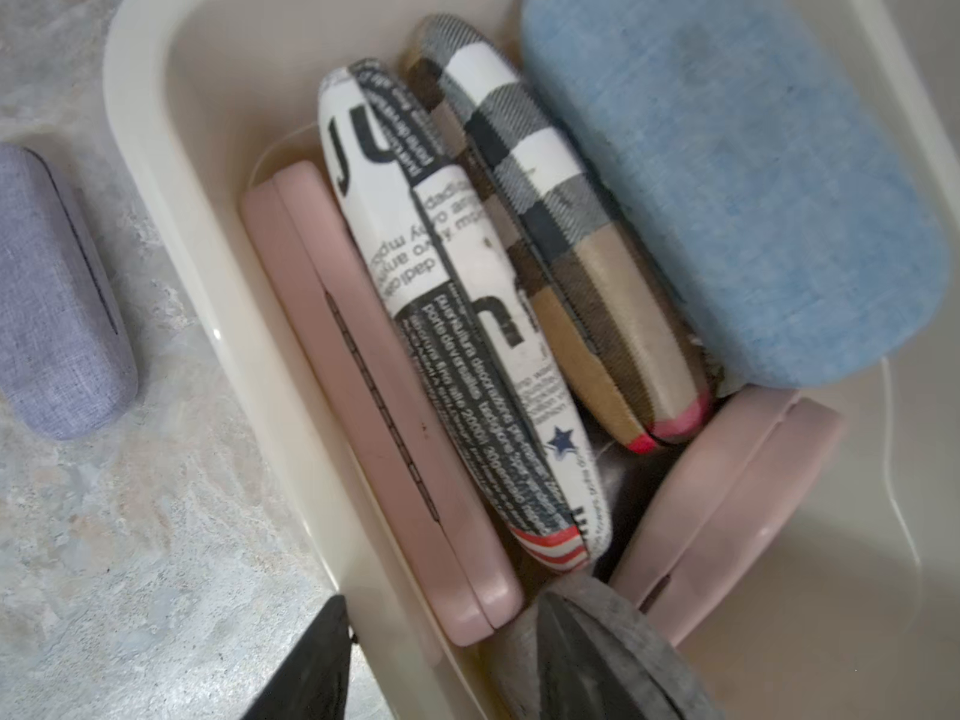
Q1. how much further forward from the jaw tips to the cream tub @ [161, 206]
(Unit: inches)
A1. 2.0

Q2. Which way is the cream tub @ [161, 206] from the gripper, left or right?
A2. left

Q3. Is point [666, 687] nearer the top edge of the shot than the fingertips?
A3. no

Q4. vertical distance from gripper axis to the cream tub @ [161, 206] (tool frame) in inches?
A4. up by 3.1

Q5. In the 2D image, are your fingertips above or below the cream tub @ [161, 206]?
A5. below

